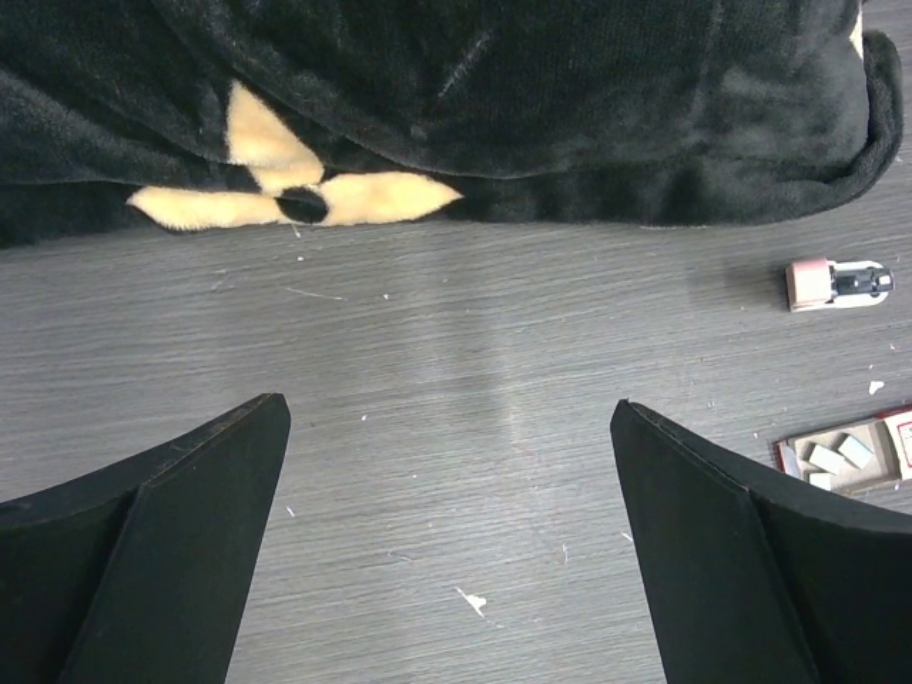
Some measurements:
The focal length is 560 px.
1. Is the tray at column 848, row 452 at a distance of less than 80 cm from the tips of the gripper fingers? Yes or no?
yes
